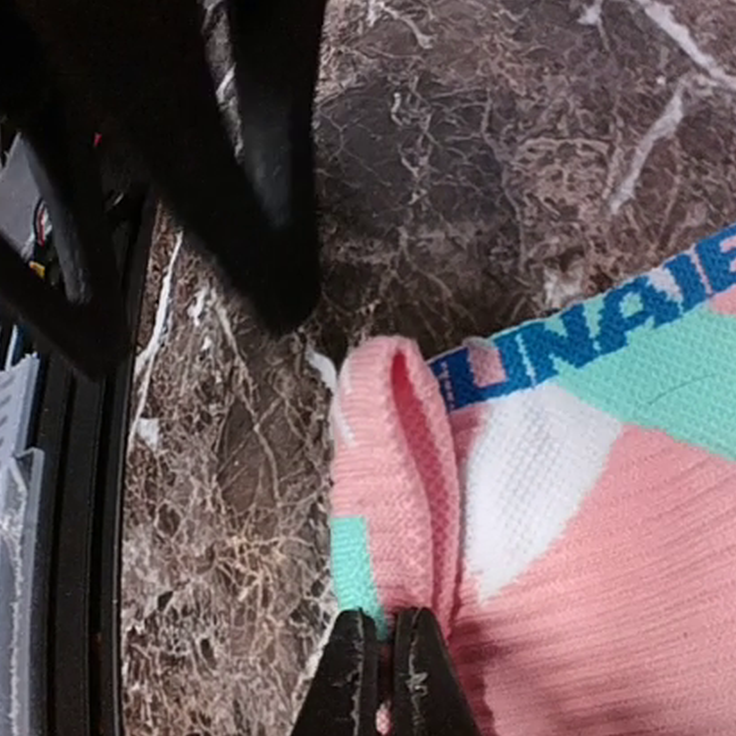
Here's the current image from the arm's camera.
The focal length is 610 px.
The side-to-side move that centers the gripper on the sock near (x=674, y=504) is 0.041 meters right.
